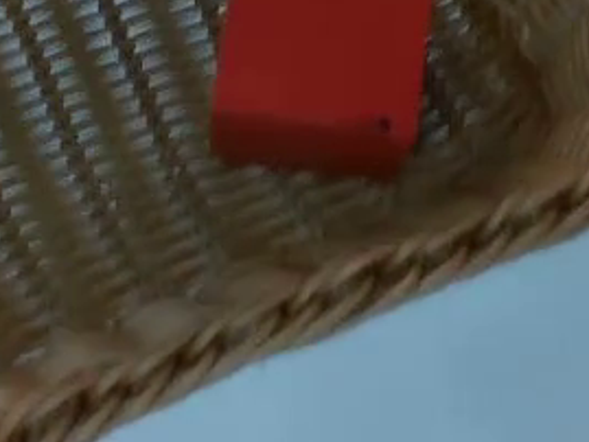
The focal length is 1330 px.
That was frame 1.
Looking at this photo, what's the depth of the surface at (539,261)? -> about 0.513 m
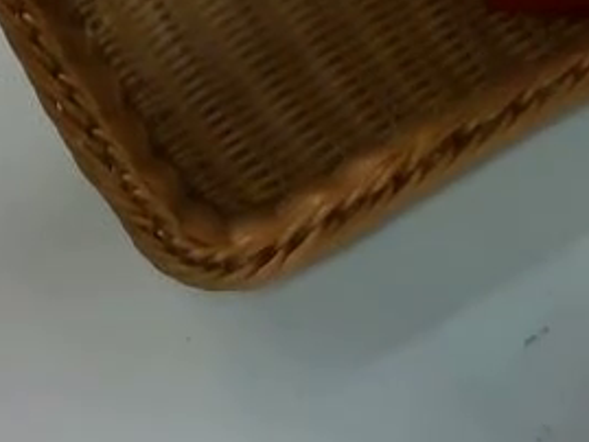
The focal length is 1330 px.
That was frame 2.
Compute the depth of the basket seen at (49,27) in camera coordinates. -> about 0.473 m
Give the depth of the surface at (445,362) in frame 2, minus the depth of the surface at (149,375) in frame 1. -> 0.191 m
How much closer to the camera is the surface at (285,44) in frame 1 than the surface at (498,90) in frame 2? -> 0.127 m
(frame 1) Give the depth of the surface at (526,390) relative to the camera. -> about 0.498 m
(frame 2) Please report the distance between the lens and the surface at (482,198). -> about 0.523 m
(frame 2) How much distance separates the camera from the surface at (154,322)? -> about 0.500 m
